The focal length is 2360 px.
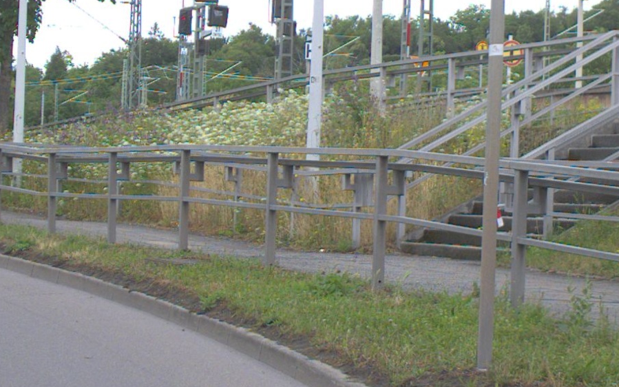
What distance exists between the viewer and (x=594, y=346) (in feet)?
44.6

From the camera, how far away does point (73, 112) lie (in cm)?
4135

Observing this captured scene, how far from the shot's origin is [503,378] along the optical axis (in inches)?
485

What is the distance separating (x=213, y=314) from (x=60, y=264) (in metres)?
5.78

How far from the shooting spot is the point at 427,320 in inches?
590

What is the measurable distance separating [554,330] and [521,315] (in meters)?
0.63

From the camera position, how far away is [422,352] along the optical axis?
45.5ft

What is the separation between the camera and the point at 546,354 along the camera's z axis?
44.3 feet

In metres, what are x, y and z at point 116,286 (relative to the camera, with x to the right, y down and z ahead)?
(-1.70, 0.81, 20.64)

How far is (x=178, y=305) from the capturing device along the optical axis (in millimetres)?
18454

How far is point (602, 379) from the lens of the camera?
12.3 meters

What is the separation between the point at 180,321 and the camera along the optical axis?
18.1 metres

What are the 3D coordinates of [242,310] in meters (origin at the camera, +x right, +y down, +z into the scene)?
(-0.48, 0.83, 16.87)

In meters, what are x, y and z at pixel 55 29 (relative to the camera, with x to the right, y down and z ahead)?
(-4.69, -3.00, 43.47)
